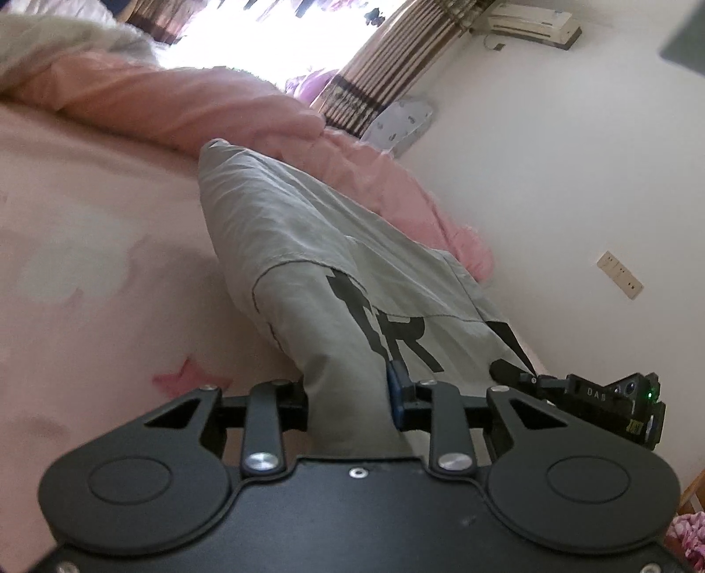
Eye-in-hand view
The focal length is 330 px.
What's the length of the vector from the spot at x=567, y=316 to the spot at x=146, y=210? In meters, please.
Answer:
1.631 m.
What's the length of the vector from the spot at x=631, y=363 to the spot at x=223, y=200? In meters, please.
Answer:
1.620 m.
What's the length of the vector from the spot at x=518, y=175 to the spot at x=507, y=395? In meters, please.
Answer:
1.964 m.
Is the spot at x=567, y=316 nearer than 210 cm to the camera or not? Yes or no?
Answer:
Yes.
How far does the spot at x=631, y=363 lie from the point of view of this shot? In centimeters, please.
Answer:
105.6 cm.
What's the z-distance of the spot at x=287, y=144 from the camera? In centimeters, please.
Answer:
59.2 cm.
